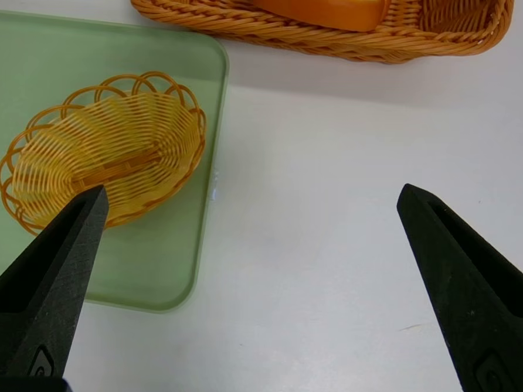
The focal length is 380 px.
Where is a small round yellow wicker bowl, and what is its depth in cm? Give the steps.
Location: (120, 139)
Edge pixels: (8, 211), (196, 102)
Apparent size = √((196 - 8)² + (211 - 102)²) = 217 px
Physical size ≈ 18.6 cm
Distance = focal length · physical size / apparent size = 380 · 18.6 / 217 = 32.6 cm
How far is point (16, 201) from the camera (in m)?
0.319
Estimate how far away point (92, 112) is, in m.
0.332
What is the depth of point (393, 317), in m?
0.342
